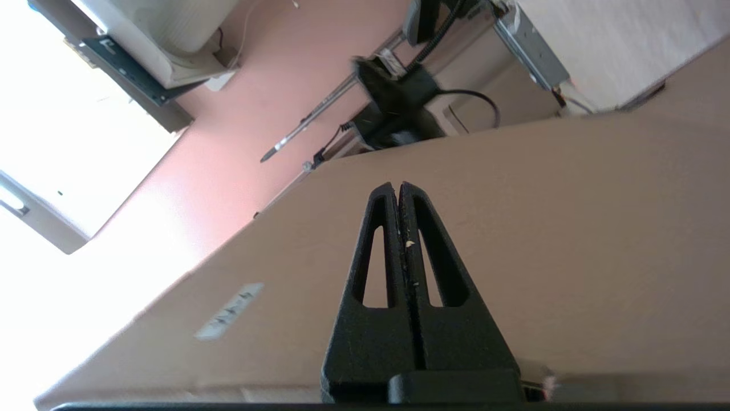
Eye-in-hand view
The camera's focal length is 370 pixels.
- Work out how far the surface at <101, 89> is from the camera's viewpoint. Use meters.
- approx. 1.533 m
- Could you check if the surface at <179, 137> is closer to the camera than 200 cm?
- yes
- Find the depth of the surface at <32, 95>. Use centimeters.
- approx. 157.2 cm
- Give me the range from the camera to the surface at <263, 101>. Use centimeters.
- approx. 147.1 cm
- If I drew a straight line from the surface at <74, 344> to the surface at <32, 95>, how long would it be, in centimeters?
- approx. 152.2 cm
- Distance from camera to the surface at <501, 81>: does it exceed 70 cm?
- yes
